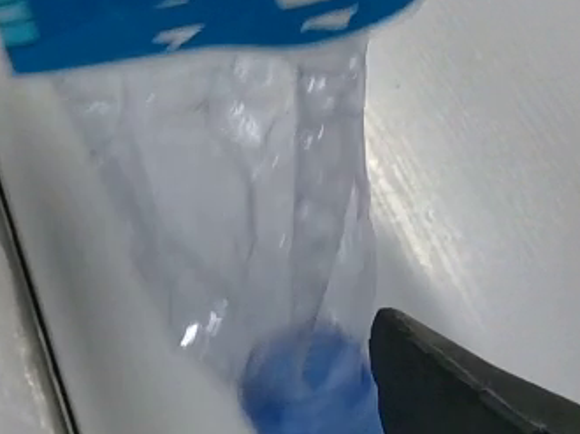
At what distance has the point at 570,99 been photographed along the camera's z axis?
0.364 m

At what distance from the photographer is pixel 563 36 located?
0.374 metres

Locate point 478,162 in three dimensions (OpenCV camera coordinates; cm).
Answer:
(9.4, -2.7, 36.5)

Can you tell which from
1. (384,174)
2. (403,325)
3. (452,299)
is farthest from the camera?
(384,174)

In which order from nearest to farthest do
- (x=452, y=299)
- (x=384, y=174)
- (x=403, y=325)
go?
1. (x=403, y=325)
2. (x=452, y=299)
3. (x=384, y=174)

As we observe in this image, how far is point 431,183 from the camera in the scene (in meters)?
0.366

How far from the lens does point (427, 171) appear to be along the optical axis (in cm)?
36.8

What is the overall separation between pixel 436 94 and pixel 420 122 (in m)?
0.018

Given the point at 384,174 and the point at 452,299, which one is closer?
the point at 452,299

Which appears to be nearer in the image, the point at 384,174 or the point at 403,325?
the point at 403,325

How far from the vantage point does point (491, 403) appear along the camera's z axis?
0.095 metres

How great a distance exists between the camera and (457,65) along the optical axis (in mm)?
382

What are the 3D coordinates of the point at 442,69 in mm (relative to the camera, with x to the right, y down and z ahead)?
(79, -78, 383)

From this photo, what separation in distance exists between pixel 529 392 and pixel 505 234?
26.1 cm

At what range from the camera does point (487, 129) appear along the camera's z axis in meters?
0.368

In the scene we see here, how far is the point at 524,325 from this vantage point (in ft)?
1.108

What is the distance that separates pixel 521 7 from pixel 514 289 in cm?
15.1

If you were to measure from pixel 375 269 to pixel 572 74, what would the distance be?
138 millimetres

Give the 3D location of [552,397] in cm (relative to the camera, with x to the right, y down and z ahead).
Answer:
(3.6, 2.5, 9.9)

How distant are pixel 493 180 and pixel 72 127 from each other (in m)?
0.249

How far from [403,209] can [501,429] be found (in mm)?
281

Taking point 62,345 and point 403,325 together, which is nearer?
point 403,325

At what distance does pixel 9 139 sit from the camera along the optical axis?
434 millimetres
